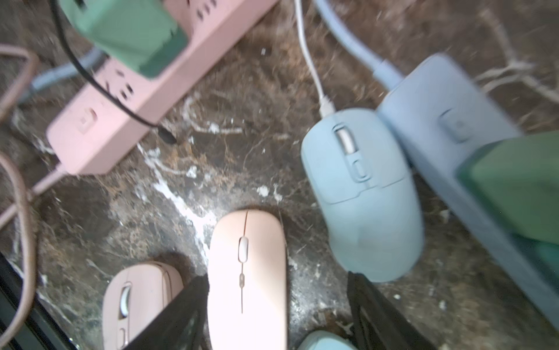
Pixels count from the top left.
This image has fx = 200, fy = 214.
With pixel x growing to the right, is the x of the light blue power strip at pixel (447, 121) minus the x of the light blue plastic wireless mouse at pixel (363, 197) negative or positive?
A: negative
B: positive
B

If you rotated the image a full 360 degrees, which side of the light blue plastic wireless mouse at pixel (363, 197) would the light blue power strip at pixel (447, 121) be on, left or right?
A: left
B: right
B

